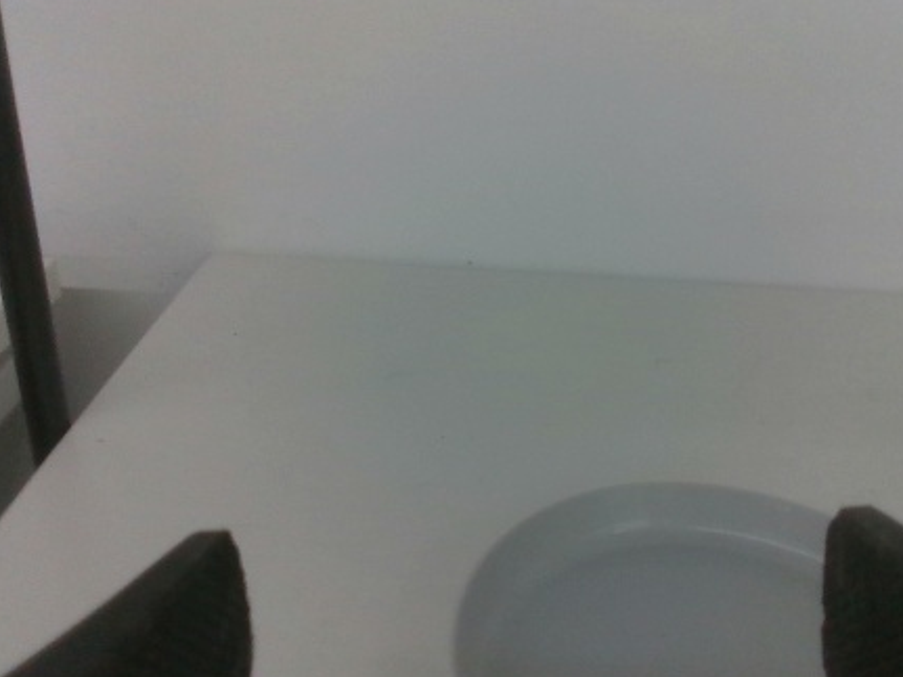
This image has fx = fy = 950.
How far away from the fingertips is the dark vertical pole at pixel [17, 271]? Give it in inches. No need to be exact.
14 inches.
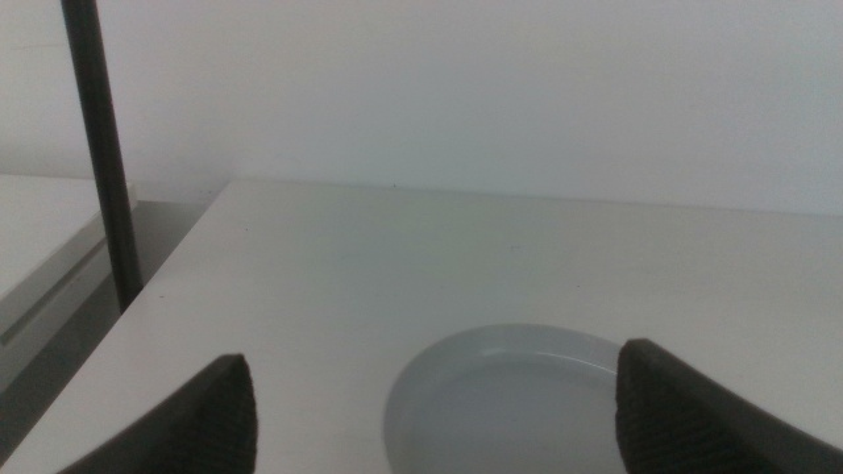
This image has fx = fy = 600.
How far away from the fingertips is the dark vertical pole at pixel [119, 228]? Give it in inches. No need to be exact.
15 inches.
